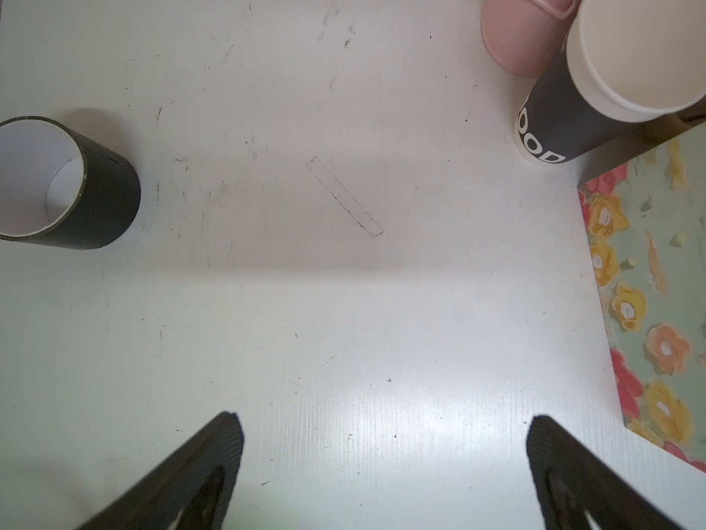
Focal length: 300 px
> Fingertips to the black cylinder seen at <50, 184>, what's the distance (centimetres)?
Close to 35.5 centimetres.
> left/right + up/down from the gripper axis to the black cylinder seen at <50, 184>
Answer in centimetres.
It's 29.0 centimetres to the left and 3.1 centimetres up in the gripper's frame.
